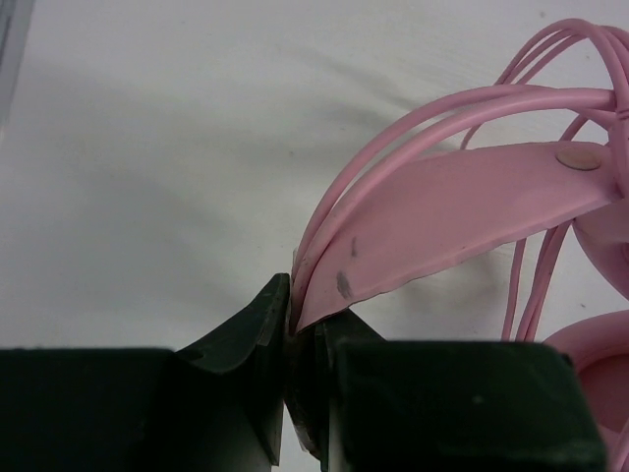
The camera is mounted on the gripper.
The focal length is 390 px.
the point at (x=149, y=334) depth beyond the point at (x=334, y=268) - 5.7 in
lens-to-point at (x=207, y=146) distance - 9.6 in
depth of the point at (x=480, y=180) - 4.2 in
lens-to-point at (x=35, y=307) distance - 9.5 in
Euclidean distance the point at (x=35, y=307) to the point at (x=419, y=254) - 10.0 in
